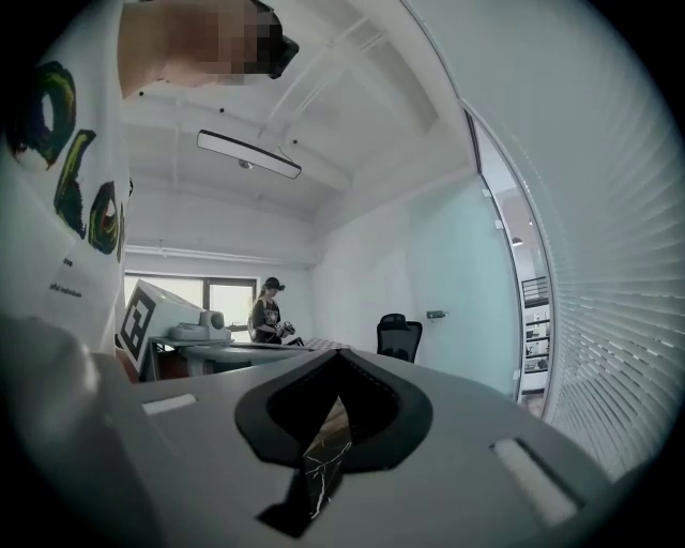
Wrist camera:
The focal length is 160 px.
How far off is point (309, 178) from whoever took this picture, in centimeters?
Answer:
around 263.0 centimeters
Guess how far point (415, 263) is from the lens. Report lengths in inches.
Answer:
around 71.3 inches
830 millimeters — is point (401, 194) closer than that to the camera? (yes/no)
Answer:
no
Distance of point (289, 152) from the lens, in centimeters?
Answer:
around 199.7 centimeters
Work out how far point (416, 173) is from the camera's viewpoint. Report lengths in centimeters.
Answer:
around 187.8 centimeters
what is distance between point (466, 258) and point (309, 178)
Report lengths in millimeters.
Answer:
around 2687 millimeters
